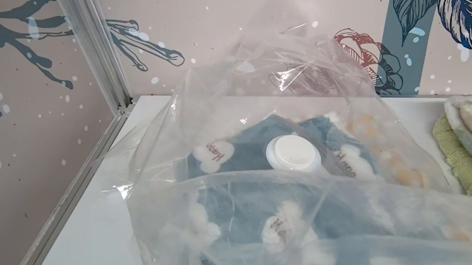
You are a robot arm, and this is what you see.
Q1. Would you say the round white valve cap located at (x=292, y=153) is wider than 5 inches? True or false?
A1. false

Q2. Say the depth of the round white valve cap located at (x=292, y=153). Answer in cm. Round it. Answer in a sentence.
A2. The range from the camera to the round white valve cap located at (x=292, y=153) is 37 centimetres.

